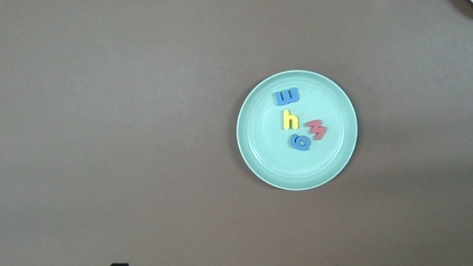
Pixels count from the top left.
1. Give me the width of the blue plate, please. [inches]
Approximately 7.8 inches
2. If I'm looking through this camera, how far away is the blue plate, in inches?
Approximately 23.4 inches
